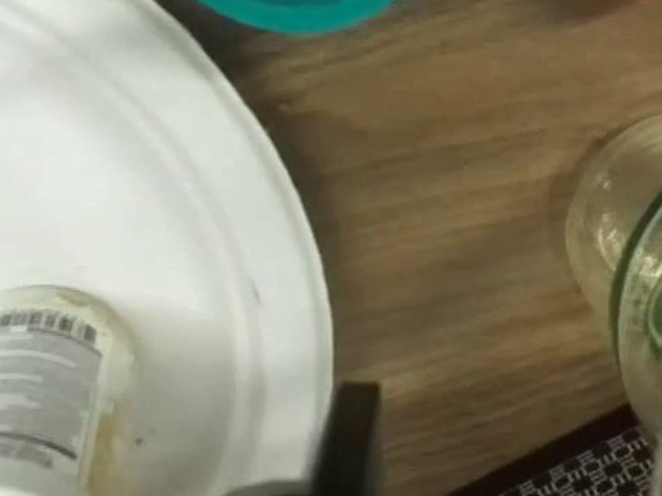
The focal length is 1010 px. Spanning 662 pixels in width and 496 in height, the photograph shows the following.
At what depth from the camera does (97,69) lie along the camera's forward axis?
0.203 metres

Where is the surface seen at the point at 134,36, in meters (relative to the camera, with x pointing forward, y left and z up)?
(0.199, 0.036, 0.040)

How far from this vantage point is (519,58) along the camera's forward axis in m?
0.228

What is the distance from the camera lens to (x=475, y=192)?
0.787 ft

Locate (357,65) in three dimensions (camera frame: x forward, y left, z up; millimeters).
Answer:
(225, -6, 40)

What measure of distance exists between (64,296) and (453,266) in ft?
0.294

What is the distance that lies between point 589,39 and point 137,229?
0.362 ft

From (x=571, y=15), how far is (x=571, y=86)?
0.053 feet

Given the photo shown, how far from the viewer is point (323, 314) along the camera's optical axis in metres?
0.226

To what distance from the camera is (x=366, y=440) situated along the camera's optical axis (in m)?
0.137

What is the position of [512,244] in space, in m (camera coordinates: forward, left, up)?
(0.246, -0.045, 0.001)

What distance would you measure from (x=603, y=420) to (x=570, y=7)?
0.369 ft

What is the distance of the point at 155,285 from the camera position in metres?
0.236

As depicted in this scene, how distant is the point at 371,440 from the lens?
0.454ft

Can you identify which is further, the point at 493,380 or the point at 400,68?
the point at 493,380

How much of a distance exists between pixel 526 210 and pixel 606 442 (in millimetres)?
67

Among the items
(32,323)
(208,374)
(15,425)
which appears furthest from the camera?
(208,374)

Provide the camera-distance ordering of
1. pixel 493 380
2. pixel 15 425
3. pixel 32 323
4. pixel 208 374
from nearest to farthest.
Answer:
pixel 15 425
pixel 32 323
pixel 208 374
pixel 493 380

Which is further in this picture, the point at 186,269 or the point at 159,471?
the point at 159,471

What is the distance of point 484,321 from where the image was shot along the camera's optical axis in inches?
10.01

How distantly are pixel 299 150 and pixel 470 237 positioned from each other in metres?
0.047

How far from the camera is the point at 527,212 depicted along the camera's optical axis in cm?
24.3

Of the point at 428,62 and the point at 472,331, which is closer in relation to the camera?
the point at 428,62
